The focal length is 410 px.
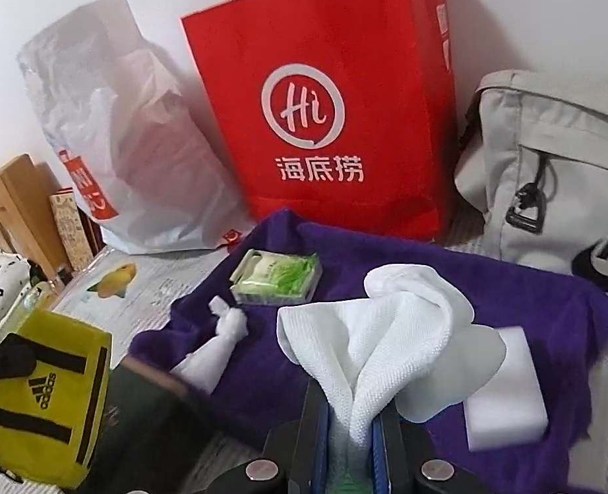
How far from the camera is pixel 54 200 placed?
874mm

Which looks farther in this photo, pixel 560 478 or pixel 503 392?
pixel 503 392

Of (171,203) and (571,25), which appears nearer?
(571,25)

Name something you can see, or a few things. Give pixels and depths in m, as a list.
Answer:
- tall red paper bag (335, 117): 0.351 m
- wooden shelf (12, 209): 0.842 m

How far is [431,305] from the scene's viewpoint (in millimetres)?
122

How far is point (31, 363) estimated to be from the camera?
202 mm

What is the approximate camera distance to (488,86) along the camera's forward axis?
28.9cm

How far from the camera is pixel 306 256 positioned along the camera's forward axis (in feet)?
1.398

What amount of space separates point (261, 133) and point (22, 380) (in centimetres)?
31.0

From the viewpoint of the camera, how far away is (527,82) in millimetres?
259

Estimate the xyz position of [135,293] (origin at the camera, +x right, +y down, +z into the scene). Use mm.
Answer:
(-209, 53, 469)

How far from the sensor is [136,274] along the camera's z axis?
0.503m

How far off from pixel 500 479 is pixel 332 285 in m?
0.231

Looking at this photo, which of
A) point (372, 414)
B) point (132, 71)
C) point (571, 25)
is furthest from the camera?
point (132, 71)

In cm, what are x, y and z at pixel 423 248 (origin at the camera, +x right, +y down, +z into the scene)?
(10.5, 0.0, 35.0)

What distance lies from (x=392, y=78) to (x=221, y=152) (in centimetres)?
26.3

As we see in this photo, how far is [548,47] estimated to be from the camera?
1.047 ft

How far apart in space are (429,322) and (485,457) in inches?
6.64
